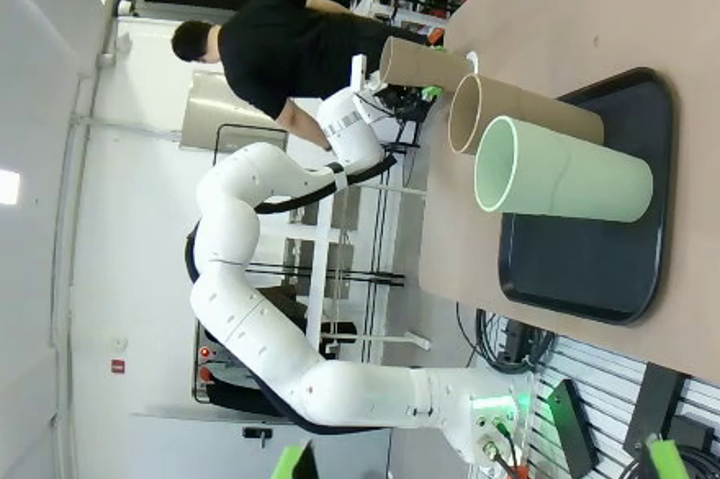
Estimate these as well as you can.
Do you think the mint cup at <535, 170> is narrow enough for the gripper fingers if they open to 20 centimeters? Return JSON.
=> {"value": true}
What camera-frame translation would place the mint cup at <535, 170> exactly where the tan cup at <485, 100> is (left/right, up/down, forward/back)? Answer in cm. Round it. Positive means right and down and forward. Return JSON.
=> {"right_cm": -4, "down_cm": -9, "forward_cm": 7}
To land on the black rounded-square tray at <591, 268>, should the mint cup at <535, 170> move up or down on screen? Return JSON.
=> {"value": "down"}
